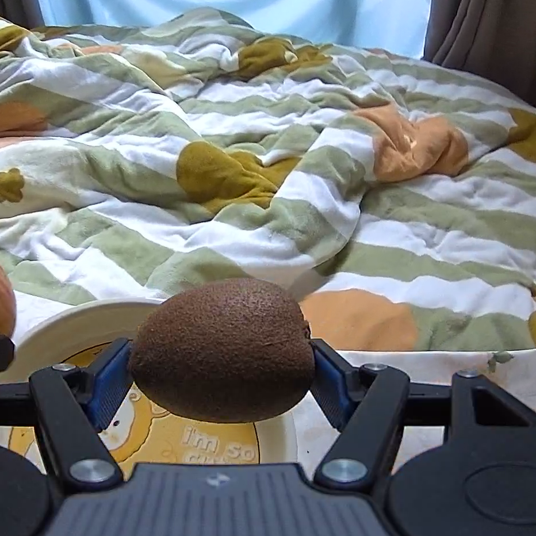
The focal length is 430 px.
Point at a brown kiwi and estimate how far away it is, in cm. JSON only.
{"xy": [225, 352], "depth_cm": 11.3}
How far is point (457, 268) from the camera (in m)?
0.52
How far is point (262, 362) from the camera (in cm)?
11.3
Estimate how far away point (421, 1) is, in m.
1.06
